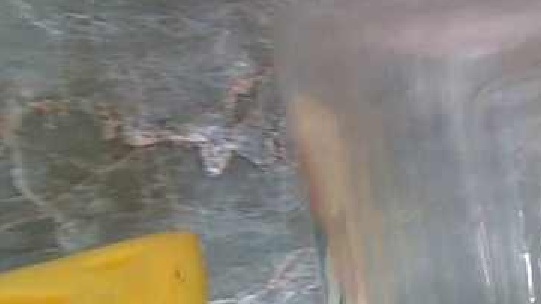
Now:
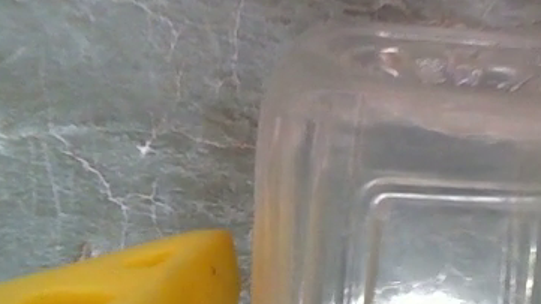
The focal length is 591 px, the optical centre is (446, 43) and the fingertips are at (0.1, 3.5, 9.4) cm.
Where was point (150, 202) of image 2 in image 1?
[88, 23]
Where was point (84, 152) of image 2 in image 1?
out of view
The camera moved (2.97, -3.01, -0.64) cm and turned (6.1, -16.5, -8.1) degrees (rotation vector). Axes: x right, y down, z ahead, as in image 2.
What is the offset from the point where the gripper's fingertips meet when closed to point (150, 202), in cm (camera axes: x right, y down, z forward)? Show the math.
Same point in image 1: (88, 23)
Lens distortion: small
Without the rotation = (88, 23) rotated by (-6.1, 16.5, 8.1) degrees = (292, 52)
Disparity in y = 52 - 202 = -150 px
Pixels from centre = 52 - 43 = 9 px
Depth = (focal length · move down - pixels from centre · move ahead) / disparity = (591 · (-3.01) - 9 · (-0.64)) / (-150) = (-1778.91 - (-5.76)) / (-150) = -1773.15 / (-150) = 11.8 cm
Right of the camera = (x - centre x) · depth / focal length = (150 - 446) · 11.8 / 591 = -5.9 cm
Down from the camera = (y - centre y) · depth / focal length = (202 - 43) · 11.8 / 591 = 3.2 cm
From the fingertips = (right, down, depth) - fingertips = (-5.9, 3.2, 11.8) - (0.1, 3.5, 9.4) = (-6.0, -0.3, 2.4) cm
Between the fingers? no
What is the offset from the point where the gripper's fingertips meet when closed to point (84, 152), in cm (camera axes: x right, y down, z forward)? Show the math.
Same point in image 1: out of view, so can't triangulate
Depth ≈ 11.3 cm
Right of the camera = (x - centre x) · depth / focal length = (84 - 446) · 11.3 / 591 = -6.9 cm
Down from the camera = (y - centre y) · depth / focal length = (152 - 43) · 11.3 / 591 = 2.1 cm
From the fingertips = (right, down, depth) - fingertips = (-6.9, 2.1, 11.3) - (0.1, 3.5, 9.4) = (-7.0, -1.4, 1.9) cm
Between the fingers? no
